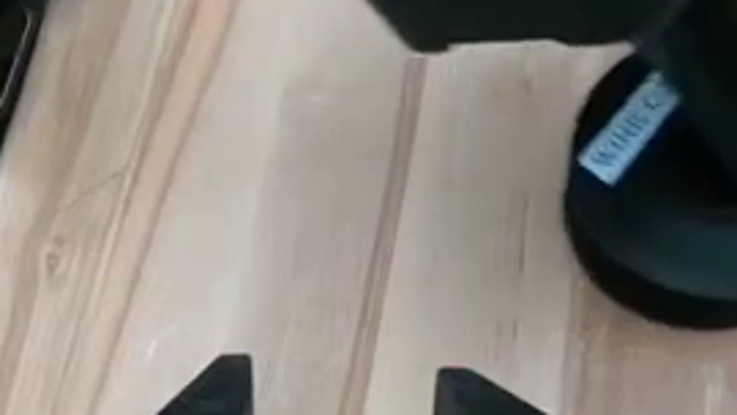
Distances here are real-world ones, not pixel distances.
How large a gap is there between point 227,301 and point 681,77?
5.39 inches

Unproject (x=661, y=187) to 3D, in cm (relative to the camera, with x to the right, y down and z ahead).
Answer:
(6.8, -0.5, 21.9)

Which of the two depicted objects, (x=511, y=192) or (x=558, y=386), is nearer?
(x=558, y=386)

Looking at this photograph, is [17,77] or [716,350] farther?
[17,77]

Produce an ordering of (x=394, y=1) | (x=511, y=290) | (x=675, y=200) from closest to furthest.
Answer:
1. (x=394, y=1)
2. (x=675, y=200)
3. (x=511, y=290)

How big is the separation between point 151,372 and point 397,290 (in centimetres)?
7.6

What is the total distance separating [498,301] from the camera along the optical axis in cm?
24.6

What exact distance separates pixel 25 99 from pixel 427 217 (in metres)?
0.15

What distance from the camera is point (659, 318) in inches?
9.26

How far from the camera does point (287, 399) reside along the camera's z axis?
0.25 metres

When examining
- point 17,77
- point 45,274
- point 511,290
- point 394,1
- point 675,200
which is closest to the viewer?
point 394,1

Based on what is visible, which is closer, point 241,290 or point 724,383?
point 724,383

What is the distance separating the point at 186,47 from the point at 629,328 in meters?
0.16

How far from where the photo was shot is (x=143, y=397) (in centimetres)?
25.3

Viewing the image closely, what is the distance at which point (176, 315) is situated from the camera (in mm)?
260

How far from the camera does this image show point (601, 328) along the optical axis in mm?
239

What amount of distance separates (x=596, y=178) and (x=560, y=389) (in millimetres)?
56

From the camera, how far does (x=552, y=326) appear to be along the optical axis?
0.24 meters

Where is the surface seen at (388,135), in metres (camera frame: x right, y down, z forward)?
(0.005, -0.021, 0.269)

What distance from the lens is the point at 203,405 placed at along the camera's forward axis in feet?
0.29

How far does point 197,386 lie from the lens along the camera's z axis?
92 millimetres

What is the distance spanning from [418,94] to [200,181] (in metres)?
0.07

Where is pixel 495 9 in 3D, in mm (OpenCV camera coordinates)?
(17, -27, 126)
